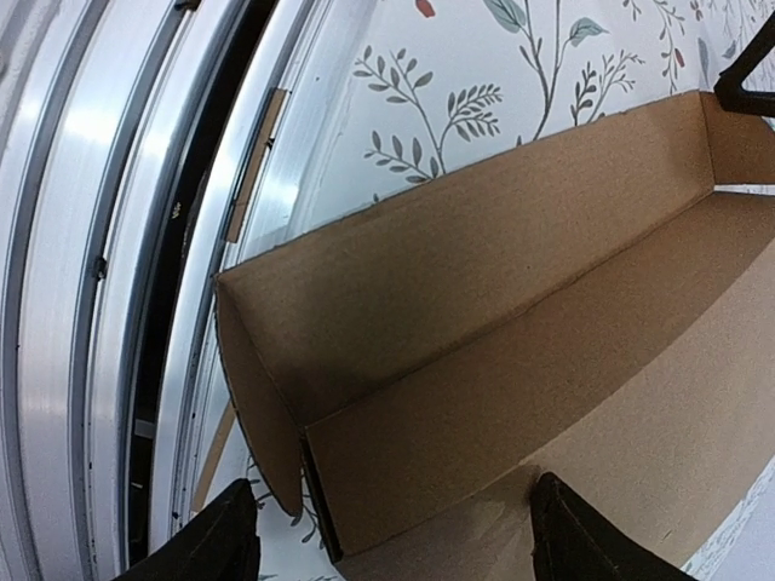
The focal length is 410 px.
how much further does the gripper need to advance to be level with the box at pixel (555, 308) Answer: 2.5 inches
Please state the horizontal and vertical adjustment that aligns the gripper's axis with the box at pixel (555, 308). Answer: Right by 2.3 inches, then up by 0.8 inches
